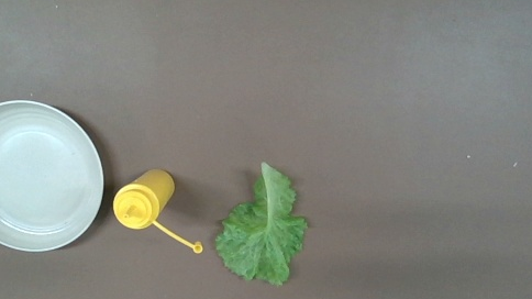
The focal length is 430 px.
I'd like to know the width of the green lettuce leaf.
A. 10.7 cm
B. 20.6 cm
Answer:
A.
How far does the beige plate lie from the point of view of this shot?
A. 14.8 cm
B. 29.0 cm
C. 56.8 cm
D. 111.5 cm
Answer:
C.
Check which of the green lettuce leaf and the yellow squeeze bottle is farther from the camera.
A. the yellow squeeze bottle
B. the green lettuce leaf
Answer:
B.
